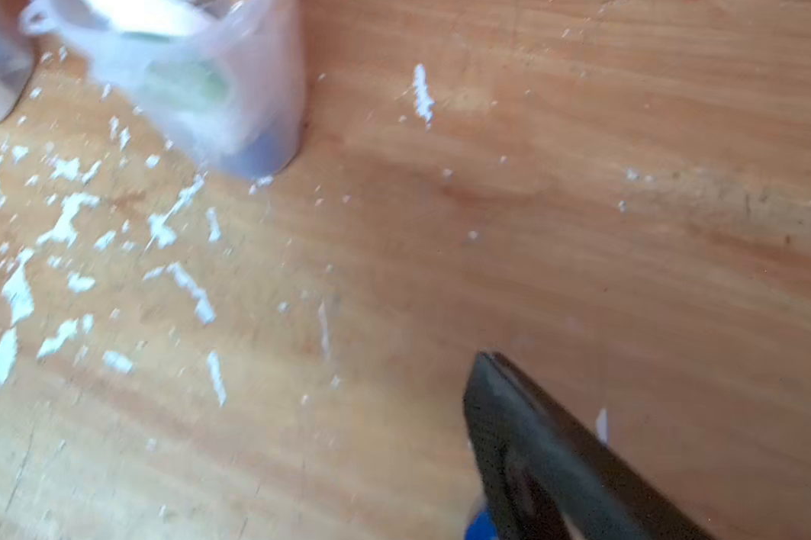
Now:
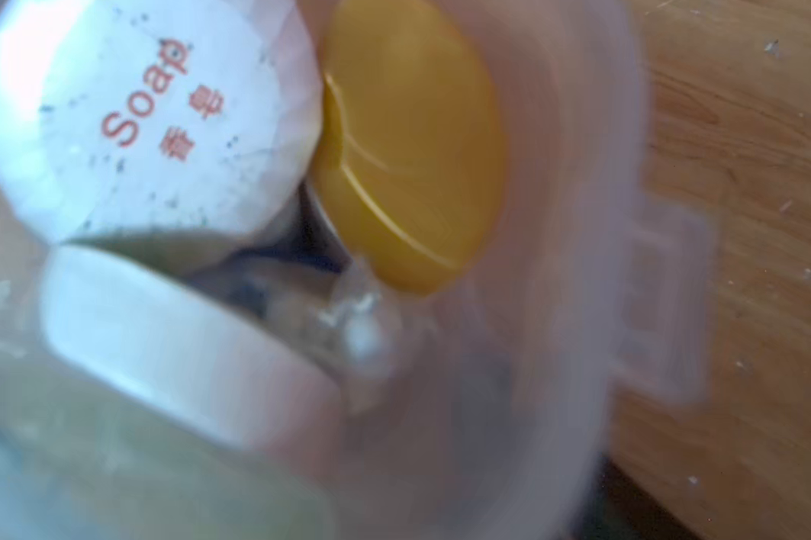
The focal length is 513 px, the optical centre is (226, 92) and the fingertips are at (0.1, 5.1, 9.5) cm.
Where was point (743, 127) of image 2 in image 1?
out of view
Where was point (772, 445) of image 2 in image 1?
[547, 128]
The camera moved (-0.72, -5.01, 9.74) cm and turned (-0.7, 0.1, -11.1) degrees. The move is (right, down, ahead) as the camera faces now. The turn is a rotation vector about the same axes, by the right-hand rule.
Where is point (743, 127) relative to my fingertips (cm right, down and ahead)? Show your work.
Match in image 1: out of view, so can't triangulate
Depth ≈ 17.7 cm
Right of the camera = (x − centre x) × depth / focal length = (743 − 226) × 17.7 / 513 = 17.8 cm
Down from the camera = (y − centre y) × depth / focal length = (127 − 92) × 17.7 / 513 = 1.2 cm
Offset = (right, down, depth) − fingertips = (17.8, 1.2, 17.7) − (0.1, 5.1, 9.5) = (17.7, -3.9, 8.2) cm
Between the fingers? no
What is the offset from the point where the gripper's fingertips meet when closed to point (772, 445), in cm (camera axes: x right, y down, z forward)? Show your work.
Match in image 1: (547, 128)
Lens distortion: small
Without the rotation = (547, 128) rotated by (0.7, -0.1, 11.1) degrees = (533, 183)
Disparity in y = 183 − 445 = -262 px
Pixels from centre = 183 − 92 = 91 px
Depth = (focal length × move down − pixels from centre × move ahead) / disparity = (513 × (-5.01) − 91 × 9.74) / (-262) = (-2570.13 − 886.34) / (-262) = -3456.47 / (-262) = 13.2 cm
Right of the camera ≈ 14.1 cm
Down from the camera ≈ 8.5 cm
Offset = (right, down, depth) − fingertips = (14.1, 8.5, 13.2) − (0.1, 5.1, 9.5) = (14.0, 3.4, 3.7) cm
Between the fingers? no
